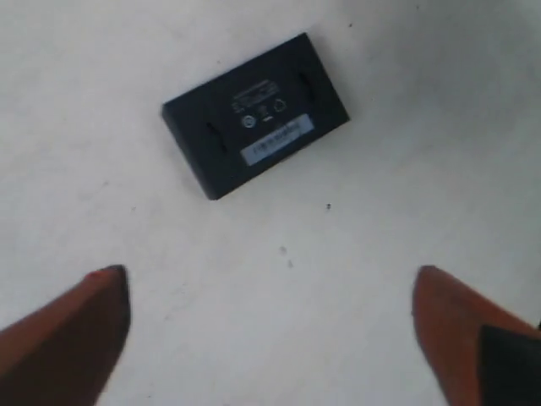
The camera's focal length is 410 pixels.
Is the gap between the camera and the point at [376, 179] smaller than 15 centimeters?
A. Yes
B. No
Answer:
B.
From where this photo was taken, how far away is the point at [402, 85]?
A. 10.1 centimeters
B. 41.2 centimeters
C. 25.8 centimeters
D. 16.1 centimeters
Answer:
C.
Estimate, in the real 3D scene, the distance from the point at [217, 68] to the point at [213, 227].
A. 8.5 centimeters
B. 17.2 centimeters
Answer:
A.
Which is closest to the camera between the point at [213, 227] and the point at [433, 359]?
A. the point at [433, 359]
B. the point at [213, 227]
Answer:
A.
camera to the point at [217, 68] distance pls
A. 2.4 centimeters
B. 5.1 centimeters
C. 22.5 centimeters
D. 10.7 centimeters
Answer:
C.
